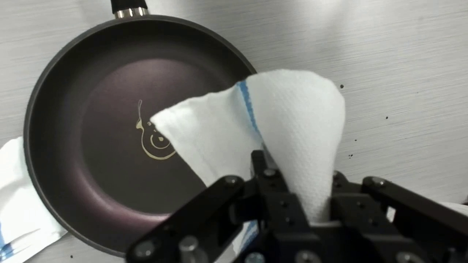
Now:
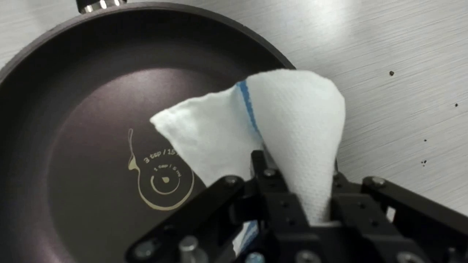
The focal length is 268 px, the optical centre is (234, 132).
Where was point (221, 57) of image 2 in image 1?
[211, 58]
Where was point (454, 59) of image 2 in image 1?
[394, 82]
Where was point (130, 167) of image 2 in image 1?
[137, 126]
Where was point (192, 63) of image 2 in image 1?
[190, 58]
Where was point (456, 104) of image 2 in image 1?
[387, 117]
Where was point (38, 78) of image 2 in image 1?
[80, 57]
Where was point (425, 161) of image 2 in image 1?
[351, 155]
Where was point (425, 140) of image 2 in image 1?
[355, 140]
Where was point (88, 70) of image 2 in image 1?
[114, 54]
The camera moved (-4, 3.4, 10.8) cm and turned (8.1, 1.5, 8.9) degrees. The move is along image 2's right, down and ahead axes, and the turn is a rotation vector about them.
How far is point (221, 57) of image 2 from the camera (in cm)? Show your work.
In image 1: (211, 58)
Lens distortion: small
Corrected for the turn = (211, 58) rotated by (-8.1, -1.5, -8.9) degrees = (197, 102)
Shift in y = 102 - 57 = 45 px
Pixels from centre = 102 - 132 = -30 px
Depth = (focal length · move down - pixels from centre · move ahead) / shift = (268 · 3.4 - (-30) · 10.8) / 45 = (911.2 - (-324)) / 45 = 1235.2 / 45 = 27.4 cm
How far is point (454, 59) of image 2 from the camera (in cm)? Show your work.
In image 1: (394, 82)
Lens distortion: small
Corrected for the turn = (394, 82) rotated by (-8.1, -1.5, -8.9) degrees = (375, 98)
Shift in x = 375 - 454 = -79 px
Pixels from centre = 375 - 234 = 141 px
Depth = (focal length · move right - pixels from centre · move ahead) / shift = (268 · (-4) - 141 · 10.8) / (-79) = (-1072 - 1522.8) / (-79) = -2594.8 / (-79) = 32.8 cm
